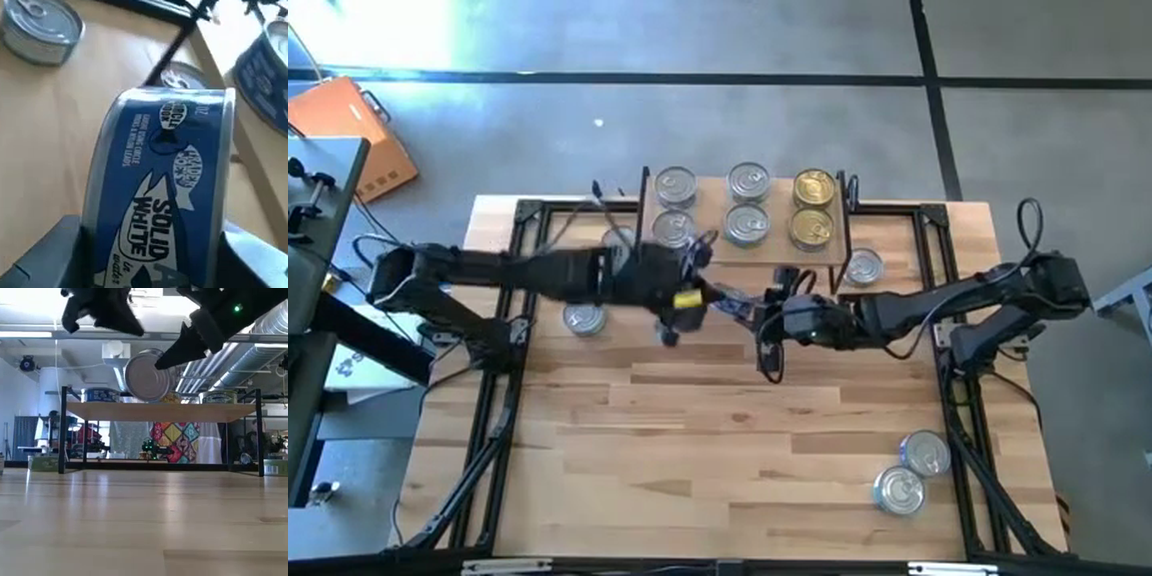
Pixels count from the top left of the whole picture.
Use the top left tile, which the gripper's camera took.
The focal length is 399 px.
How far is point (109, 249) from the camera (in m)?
0.10
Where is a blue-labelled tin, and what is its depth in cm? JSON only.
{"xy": [162, 224], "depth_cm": 9.2}
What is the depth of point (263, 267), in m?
0.07
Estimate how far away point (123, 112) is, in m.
0.10
